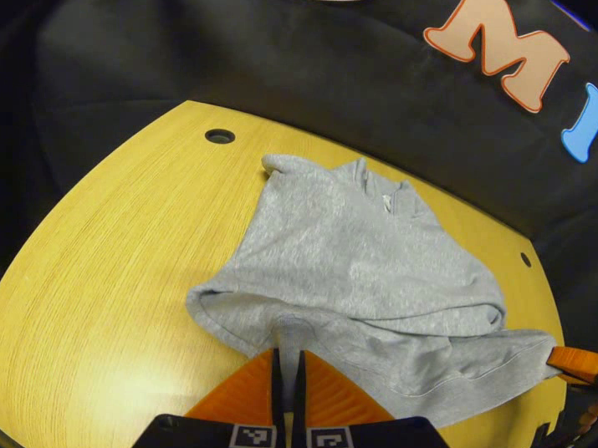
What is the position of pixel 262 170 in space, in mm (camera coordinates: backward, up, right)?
(-401, 95, -56)

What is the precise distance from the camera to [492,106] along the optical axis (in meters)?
0.385

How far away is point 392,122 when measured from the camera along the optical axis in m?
0.476

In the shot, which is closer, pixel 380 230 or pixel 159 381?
pixel 159 381

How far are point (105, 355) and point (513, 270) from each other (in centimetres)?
75.2

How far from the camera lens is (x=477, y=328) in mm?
256

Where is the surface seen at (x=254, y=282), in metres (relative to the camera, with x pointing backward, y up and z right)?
(-0.237, -0.060, -0.041)

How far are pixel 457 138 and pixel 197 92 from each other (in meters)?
0.545

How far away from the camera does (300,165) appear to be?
0.316 meters

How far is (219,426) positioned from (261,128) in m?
0.524

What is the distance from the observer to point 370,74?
15.95 inches

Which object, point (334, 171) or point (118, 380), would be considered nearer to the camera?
point (118, 380)

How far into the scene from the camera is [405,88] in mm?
411

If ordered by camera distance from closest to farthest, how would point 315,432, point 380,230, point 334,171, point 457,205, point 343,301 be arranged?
point 315,432 < point 343,301 < point 380,230 < point 334,171 < point 457,205

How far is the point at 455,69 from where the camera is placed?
0.352 m

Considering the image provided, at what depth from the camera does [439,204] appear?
529 mm

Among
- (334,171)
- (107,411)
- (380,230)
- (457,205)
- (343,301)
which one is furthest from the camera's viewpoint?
(457,205)

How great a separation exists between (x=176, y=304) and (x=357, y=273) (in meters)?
0.188

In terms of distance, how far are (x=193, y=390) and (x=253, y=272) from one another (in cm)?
13.6

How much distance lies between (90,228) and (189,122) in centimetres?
30.1

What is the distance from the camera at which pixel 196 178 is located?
0.344 metres

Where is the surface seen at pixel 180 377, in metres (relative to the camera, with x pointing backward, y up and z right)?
(-0.173, -0.144, -0.100)

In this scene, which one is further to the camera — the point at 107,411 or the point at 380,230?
the point at 380,230
